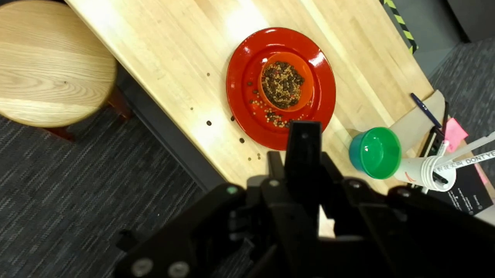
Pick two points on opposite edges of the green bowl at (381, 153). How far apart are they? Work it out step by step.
Actual size ≈ 12.4 cm
Edge pixels: (352, 164), (400, 144)
Apparent size = √((400 − 352)² + (164 − 144)²) = 52 px
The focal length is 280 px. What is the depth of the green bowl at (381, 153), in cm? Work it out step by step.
Distance from the camera = focal length × actual size ÷ apparent size = 280 × 12.4 ÷ 52 = 66.8 cm
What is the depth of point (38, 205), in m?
1.312
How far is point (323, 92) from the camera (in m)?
0.643
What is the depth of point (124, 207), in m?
1.436
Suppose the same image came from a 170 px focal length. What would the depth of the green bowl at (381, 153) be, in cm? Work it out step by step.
Distance from the camera = focal length × actual size ÷ apparent size = 170 × 12.4 ÷ 52 = 40.5 cm
